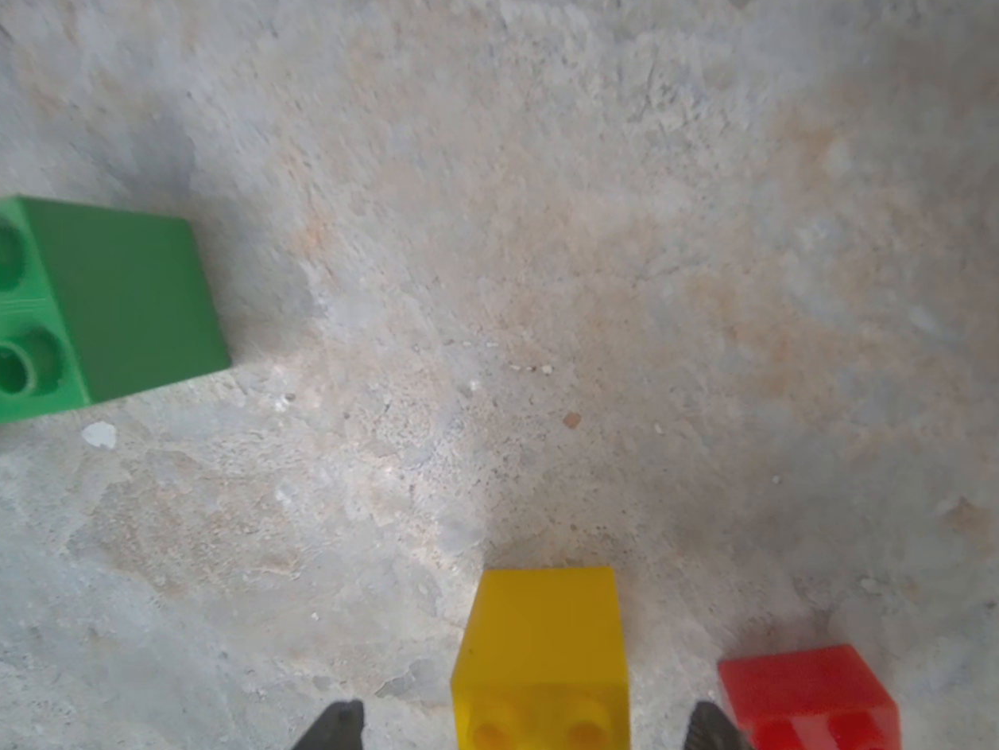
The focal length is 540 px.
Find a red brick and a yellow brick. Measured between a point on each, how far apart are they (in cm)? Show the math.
Red brick: pixel (818, 740), depth ≈ 11.4 cm
Yellow brick: pixel (542, 700), depth ≈ 9.3 cm
Gap in the image plane ≈ 6.2 cm
Depth gap = 11.4 - 9.3 = 2.1 cm
Straight-line distance = √(gap in the image plane² + depth gap²) = √(6.2² + 2.1²) = 6.5 cm
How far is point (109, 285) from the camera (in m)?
0.101
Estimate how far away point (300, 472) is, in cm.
13.1
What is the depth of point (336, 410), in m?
0.127
